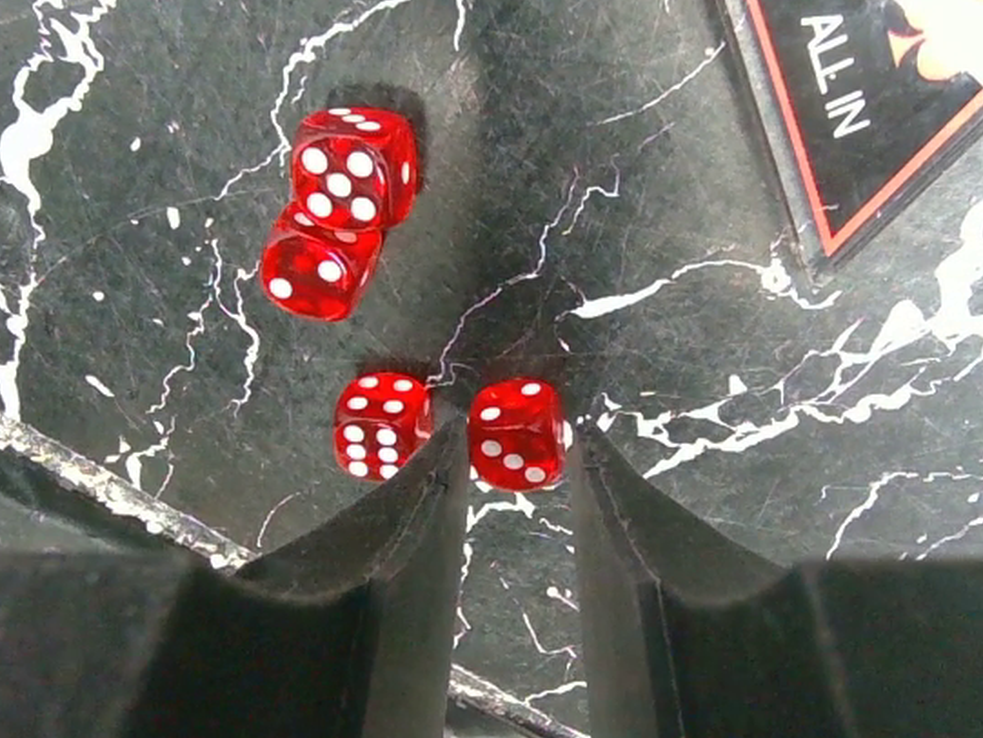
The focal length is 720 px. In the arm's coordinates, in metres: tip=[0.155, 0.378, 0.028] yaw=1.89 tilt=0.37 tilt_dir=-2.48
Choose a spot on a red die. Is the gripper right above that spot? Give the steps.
Red die: at (515, 417)
Spot straight below the gripper: (518, 438)
Offset right in the picture ≈ -0.001 m
Offset up in the picture ≈ 0.007 m
Picture right, in the arm's axes = (cos(yaw), sin(yaw)) = (cos(1.89), sin(1.89)) = (-0.314, 0.949)
Picture up, in the arm's axes = (-sin(yaw), cos(yaw)) = (-0.949, -0.314)
Move = offset right × picture right + offset up × picture up = -0.001 × (-0.314, 0.949) + 0.007 × (-0.949, -0.314) = (-0.006, -0.003) m
Target = tip + move = (0.155, 0.378) + (-0.006, -0.003) = (0.149, 0.375) m
Length of the move = √((-0.006)² + (-0.003)²) = 0.007 m
Lined up (within 0.02 m)? 0.007 < 0.02, so yes
